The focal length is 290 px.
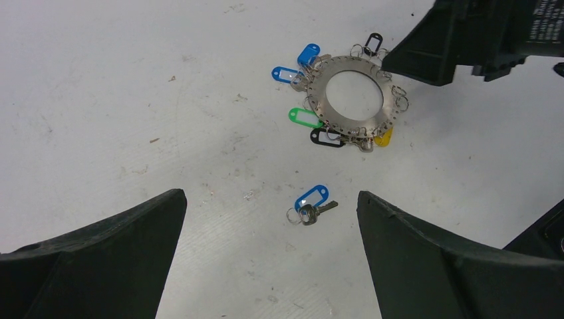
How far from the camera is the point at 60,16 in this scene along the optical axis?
0.402m

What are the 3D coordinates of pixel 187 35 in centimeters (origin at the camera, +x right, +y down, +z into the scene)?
(-13.5, -18.6, 41.8)

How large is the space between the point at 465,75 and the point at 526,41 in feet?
0.859

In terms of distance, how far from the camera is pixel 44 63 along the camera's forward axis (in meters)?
0.377

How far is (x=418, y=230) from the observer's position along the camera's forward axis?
0.297 ft

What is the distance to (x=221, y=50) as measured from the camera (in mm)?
416

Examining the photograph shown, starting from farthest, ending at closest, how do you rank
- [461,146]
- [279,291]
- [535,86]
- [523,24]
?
[535,86] → [461,146] → [279,291] → [523,24]

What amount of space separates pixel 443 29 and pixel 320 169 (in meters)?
0.201

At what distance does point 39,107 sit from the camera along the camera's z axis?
357 mm

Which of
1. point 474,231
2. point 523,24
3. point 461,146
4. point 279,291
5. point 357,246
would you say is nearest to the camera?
point 523,24

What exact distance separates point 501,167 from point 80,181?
1.840 feet

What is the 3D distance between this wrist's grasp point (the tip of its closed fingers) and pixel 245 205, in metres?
0.208

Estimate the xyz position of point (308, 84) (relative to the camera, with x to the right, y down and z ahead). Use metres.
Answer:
(0.041, -0.113, 0.414)

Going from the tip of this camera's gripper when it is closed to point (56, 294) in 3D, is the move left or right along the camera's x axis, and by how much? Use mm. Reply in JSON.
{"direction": "left", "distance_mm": 46}

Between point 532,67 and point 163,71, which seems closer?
point 163,71

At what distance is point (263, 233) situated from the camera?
0.343 meters

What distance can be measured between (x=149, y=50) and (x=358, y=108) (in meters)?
0.307

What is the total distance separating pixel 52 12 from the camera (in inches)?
15.83

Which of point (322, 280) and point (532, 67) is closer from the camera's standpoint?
point (322, 280)

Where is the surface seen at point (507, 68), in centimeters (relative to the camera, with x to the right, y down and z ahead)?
(20.7, -8.7, 25.9)

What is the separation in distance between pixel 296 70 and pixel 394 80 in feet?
0.500

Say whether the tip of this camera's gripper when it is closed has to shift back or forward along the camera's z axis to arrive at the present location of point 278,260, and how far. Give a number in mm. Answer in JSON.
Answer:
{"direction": "forward", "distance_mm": 186}

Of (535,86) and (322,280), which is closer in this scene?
(322,280)

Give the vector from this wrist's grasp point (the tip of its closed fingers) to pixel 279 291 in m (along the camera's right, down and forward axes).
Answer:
(0.004, 0.129, 0.176)

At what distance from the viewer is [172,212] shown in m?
0.132

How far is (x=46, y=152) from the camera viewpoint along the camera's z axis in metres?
0.342

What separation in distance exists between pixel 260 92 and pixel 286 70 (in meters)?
0.054
